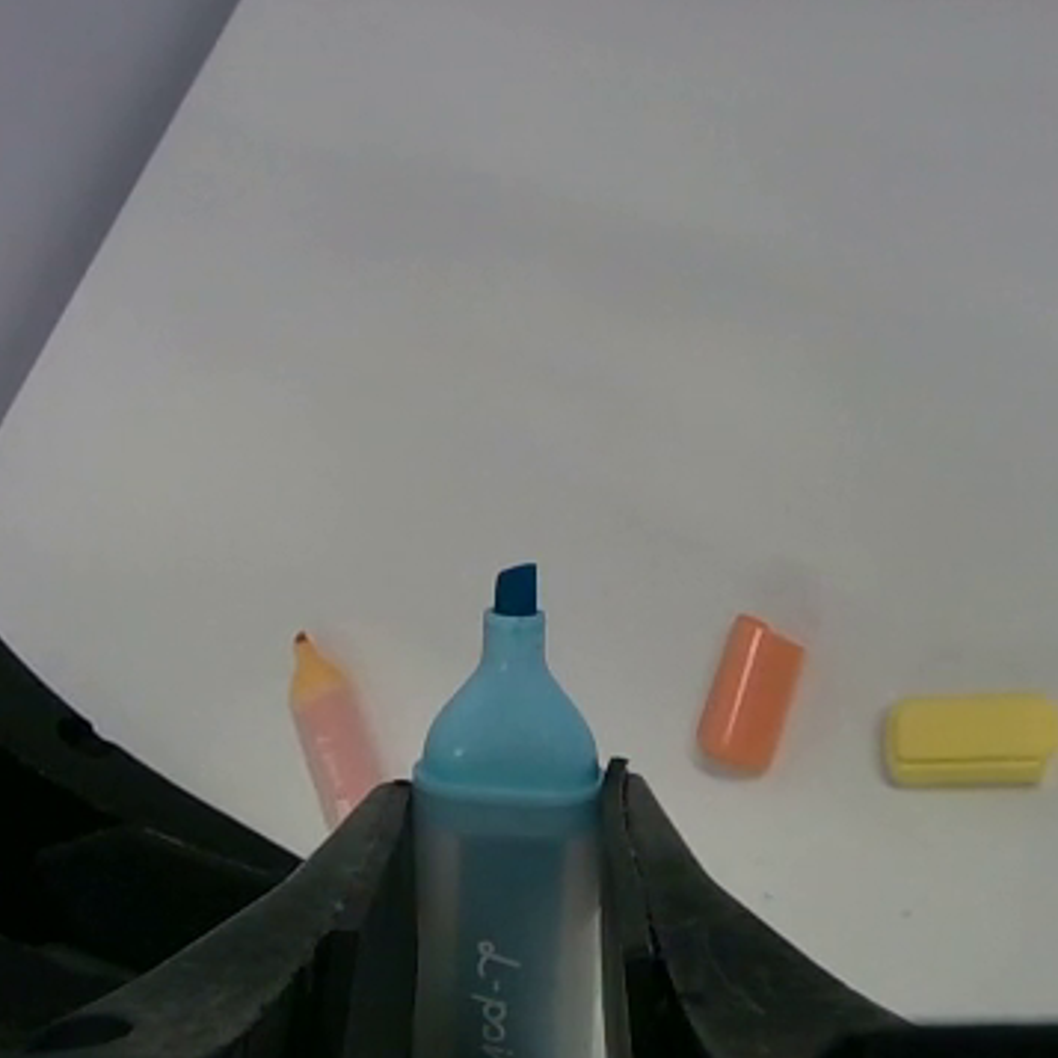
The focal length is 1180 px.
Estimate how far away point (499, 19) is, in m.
0.474
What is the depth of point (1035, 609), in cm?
31.5
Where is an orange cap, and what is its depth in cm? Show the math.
Pixel: (748, 703)
Opposite edges: (727, 767), (772, 632)
Size in pixels = sqrt((772 - 727)^2 + (767 - 632)^2) = 142 px
Real size ≈ 4.0 cm
Depth = focal length * real size / size in pixels = 1180 * 4.0 / 142 = 33.2 cm
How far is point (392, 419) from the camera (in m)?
0.440
